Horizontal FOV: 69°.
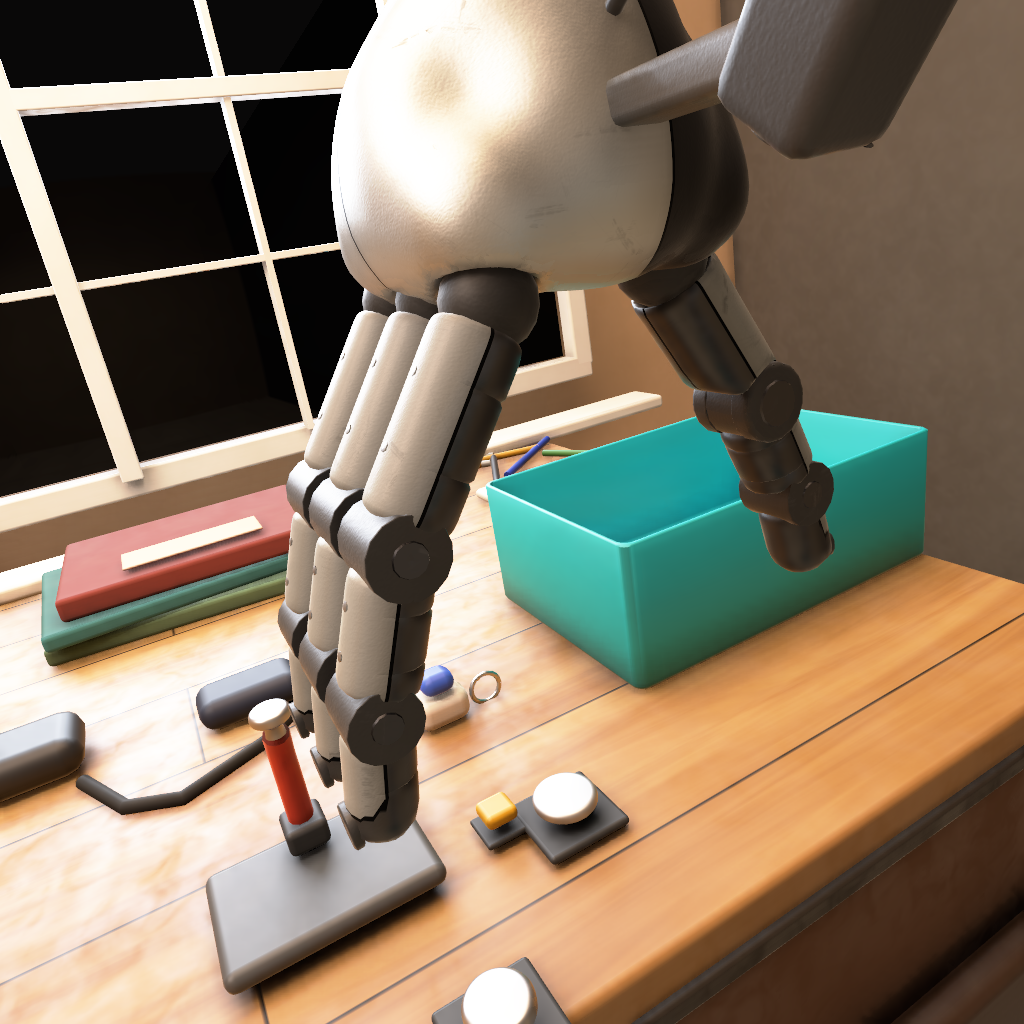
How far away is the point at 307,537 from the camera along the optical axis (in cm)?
17.7

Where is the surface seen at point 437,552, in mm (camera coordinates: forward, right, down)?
(139, -14, 8)

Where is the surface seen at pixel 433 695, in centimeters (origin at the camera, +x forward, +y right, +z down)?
(59.0, -6.2, 14.5)

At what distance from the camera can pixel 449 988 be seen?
0.389 meters

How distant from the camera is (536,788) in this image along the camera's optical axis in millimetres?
485

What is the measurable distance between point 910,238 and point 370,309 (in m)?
1.778

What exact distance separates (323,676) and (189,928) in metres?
0.396

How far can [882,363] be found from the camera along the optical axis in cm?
176.0

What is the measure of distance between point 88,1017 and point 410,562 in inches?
17.08

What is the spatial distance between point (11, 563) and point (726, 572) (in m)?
1.380

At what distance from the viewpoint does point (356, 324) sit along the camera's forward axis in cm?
17.6

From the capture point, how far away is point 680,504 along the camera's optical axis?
0.889 metres

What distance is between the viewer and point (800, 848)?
43.6cm

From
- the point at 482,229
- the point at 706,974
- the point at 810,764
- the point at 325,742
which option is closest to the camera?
the point at 482,229

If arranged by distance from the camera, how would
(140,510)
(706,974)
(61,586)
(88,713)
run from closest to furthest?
(706,974) < (88,713) < (61,586) < (140,510)

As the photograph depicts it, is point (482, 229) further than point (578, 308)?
No

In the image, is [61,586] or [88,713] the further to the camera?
[61,586]

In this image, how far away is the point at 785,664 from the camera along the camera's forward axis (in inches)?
23.96

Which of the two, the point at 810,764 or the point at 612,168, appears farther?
the point at 810,764

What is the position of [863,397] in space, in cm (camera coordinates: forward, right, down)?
(183.3, 86.3, -28.1)

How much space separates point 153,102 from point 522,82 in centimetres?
133.0

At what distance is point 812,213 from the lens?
1805 millimetres

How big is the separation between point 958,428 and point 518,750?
4.938 feet
